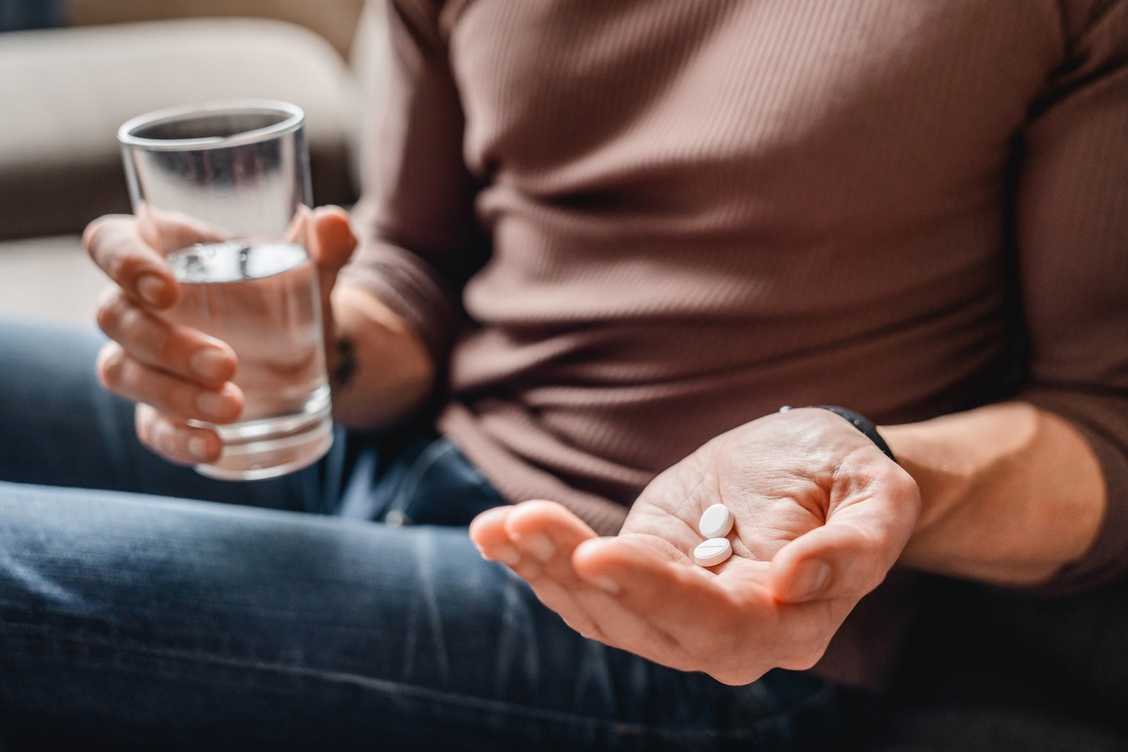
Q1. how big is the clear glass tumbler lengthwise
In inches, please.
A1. 5 inches.

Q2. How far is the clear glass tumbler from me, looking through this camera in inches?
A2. 16 inches.

